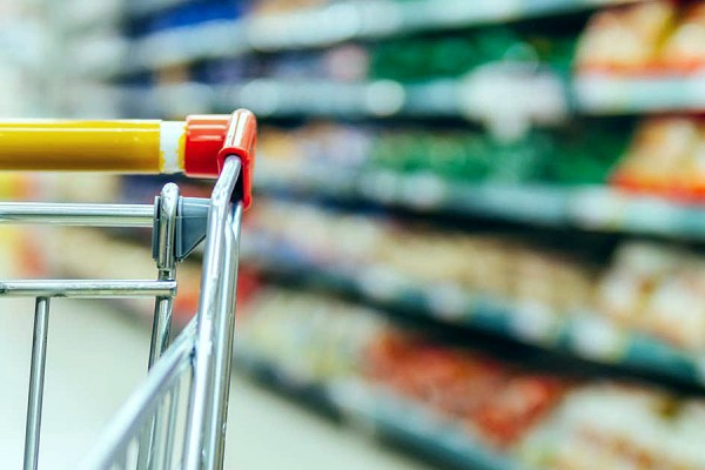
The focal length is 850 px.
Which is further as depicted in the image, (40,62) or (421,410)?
(40,62)

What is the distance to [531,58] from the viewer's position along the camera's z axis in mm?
2496

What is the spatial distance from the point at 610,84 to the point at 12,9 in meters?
5.77

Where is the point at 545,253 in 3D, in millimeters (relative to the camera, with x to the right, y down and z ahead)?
(587, 55, 2598)

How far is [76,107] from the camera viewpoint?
18.3ft

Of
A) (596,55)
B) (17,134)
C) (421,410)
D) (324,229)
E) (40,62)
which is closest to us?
(17,134)

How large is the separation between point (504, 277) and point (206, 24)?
2.07m

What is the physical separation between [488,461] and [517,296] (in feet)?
1.53

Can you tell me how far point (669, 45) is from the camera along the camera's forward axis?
83.4 inches

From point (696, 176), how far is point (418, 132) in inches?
46.1

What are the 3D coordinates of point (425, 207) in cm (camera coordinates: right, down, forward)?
(25, -9, 293)

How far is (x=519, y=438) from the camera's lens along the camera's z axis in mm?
2373

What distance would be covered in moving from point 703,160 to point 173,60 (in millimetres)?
2860

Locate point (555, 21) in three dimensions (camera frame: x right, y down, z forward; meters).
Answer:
(0.65, -0.68, 2.74)

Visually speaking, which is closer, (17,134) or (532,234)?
(17,134)

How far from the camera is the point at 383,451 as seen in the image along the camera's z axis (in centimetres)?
276

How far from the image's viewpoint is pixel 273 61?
373cm

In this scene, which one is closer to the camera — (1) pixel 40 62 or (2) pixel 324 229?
(2) pixel 324 229

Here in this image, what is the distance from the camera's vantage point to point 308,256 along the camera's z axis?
3.26 meters

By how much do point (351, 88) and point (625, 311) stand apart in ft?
4.29

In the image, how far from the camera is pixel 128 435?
0.52 m

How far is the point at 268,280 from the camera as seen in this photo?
3.94 meters

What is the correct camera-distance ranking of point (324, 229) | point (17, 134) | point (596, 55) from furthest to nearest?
point (324, 229)
point (596, 55)
point (17, 134)
